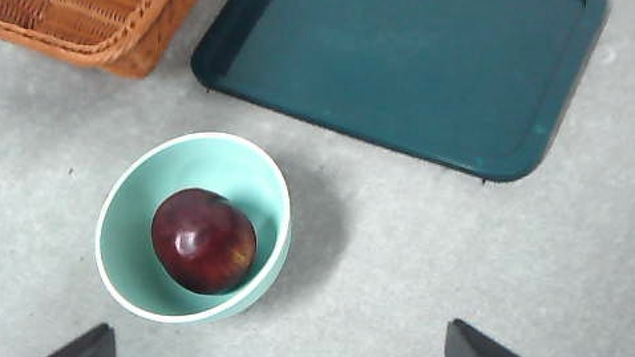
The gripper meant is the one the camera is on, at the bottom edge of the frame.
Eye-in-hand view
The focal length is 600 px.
> Starting from the current fingertip position, how should the arm move in the gripper frame to reach the dark green tray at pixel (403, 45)? Answer in a sentence.
The move is 8.7 cm right, 1.9 cm up and 33.2 cm forward.
> Are my fingertips within 40 cm of the bowl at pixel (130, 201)?
Yes.
